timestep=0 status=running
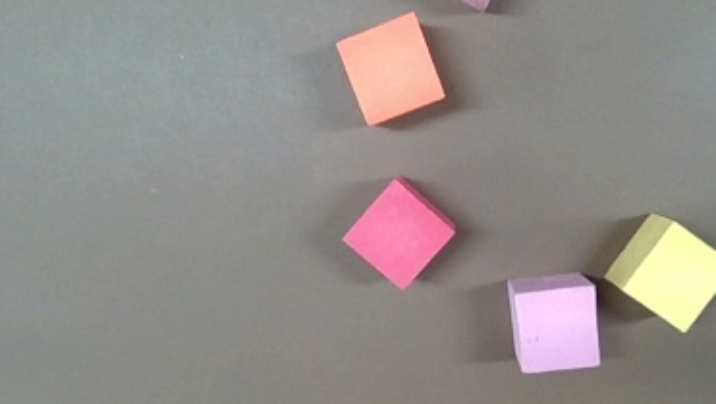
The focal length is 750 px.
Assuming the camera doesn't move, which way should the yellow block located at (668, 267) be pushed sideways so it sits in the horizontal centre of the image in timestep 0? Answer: left
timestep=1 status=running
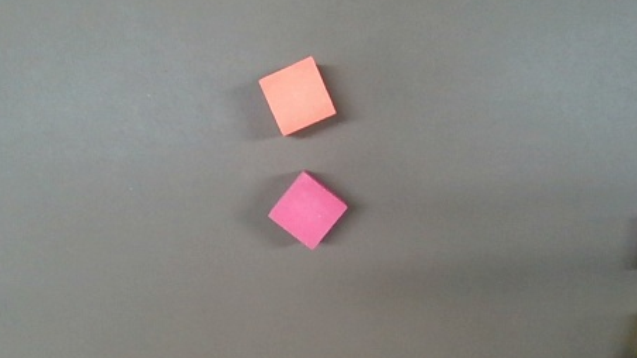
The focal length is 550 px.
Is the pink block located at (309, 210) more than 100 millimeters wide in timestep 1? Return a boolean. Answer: false
